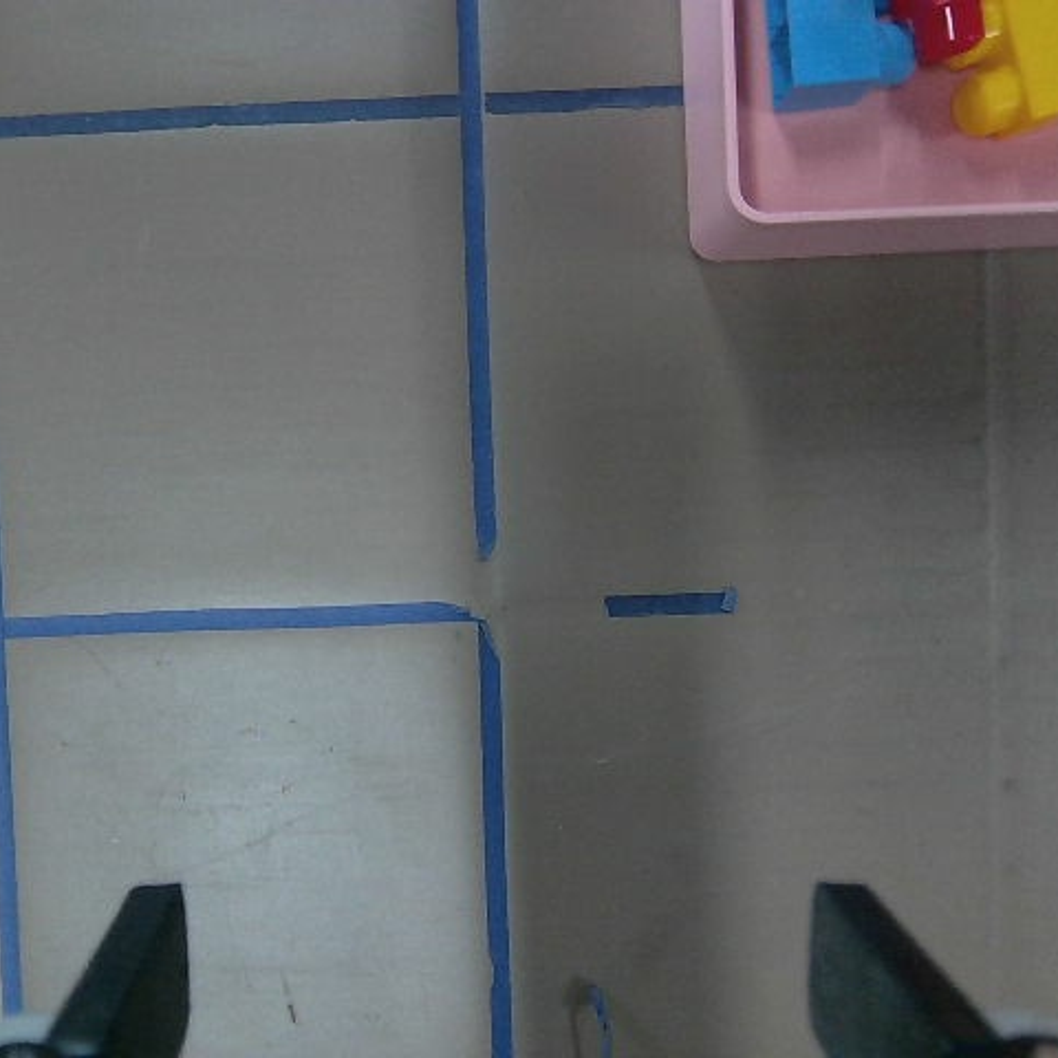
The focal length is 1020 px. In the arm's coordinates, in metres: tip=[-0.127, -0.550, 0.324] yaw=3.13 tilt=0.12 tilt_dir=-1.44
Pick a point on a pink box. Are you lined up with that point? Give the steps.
Pink box: at (878, 175)
Going straight down, the gripper lands at: (472, 659)
Error right in the picture ≈ 0.194 m
Error up in the picture ≈ 0.223 m
Picture right, in the arm's axes = (cos(yaw), sin(yaw)) = (cos(3.13), sin(3.13)) = (-1.000, 0.012)
Picture up, in the arm's axes = (-sin(yaw), cos(yaw)) = (-0.012, -1.000)
Move = error right * picture right + error up * picture up = 0.194 * (-1.000, 0.012) + 0.223 * (-0.012, -1.000) = (-0.197, -0.221) m
New position = tip + move = (-0.127, -0.550) + (-0.197, -0.221) = (-0.324, -0.771) m
Length of the move = sqrt((-0.197)^2 + (-0.221)^2) = 0.296 m
Lined up (within 0.02 m)? 0.296 >= 0.02, so no
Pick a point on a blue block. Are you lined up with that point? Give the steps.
Blue block: at (834, 54)
Going straight down, the gripper lands at: (472, 659)
Error right in the picture ≈ 0.162 m
Error up in the picture ≈ 0.264 m
Picture right, in the arm's axes = (cos(yaw), sin(yaw)) = (cos(3.13), sin(3.13)) = (-1.000, 0.012)
Picture up, in the arm's axes = (-sin(yaw), cos(yaw)) = (-0.012, -1.000)
Move = error right * picture right + error up * picture up = 0.162 * (-1.000, 0.012) + 0.264 * (-0.012, -1.000) = (-0.165, -0.262) m
New position = tip + move = (-0.127, -0.550) + (-0.165, -0.262) = (-0.292, -0.812) m
Length of the move = sqrt((-0.165)^2 + (-0.262)^2) = 0.310 m
Lined up (within 0.02 m)? 0.310 >= 0.02, so no
